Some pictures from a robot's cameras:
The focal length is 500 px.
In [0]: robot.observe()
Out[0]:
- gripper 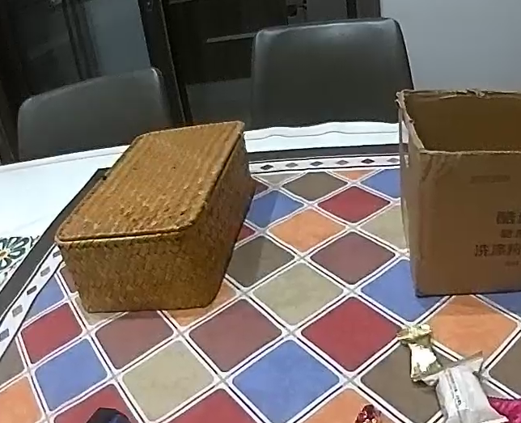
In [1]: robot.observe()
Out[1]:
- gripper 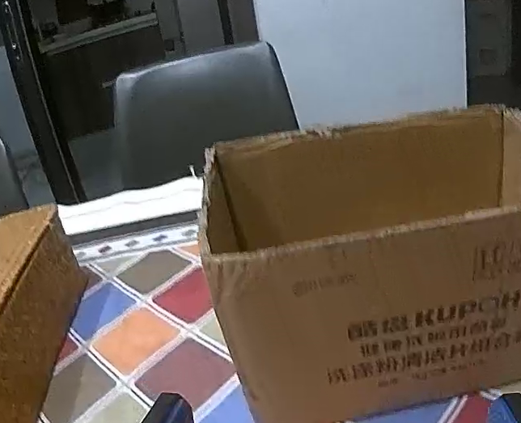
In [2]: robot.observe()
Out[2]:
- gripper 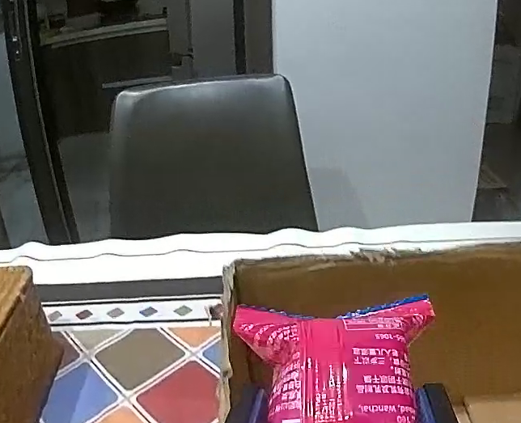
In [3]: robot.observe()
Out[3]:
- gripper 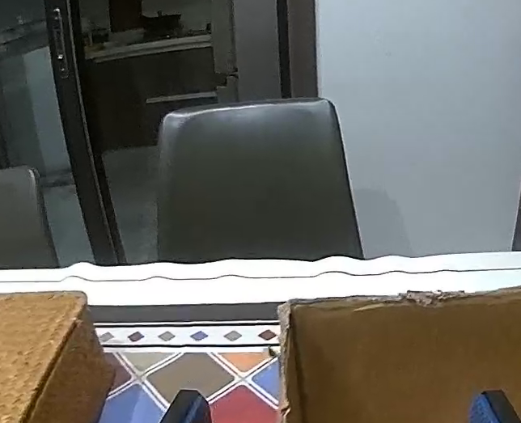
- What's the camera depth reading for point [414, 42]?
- Around 1198 mm.
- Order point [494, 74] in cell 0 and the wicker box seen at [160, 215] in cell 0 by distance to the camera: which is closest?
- The wicker box seen at [160, 215] in cell 0.
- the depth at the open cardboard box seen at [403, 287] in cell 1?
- Around 247 mm.
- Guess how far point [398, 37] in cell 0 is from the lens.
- Around 1136 mm.
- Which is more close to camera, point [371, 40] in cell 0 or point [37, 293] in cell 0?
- Point [37, 293] in cell 0.
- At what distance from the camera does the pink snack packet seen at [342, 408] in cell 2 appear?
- Around 98 mm.
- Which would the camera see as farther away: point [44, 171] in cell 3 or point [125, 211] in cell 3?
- Point [125, 211] in cell 3.
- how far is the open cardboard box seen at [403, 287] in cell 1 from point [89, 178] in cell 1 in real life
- Around 2824 mm.
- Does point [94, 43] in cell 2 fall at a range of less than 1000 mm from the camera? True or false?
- False.
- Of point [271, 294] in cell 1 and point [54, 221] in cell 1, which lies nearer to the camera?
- Point [271, 294] in cell 1.
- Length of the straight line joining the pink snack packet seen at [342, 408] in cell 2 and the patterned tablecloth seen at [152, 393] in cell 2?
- Around 332 mm.
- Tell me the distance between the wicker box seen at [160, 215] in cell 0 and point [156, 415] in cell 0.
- Around 184 mm.
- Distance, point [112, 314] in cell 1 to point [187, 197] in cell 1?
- Around 231 mm.
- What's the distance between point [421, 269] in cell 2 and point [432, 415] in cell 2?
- Around 193 mm.
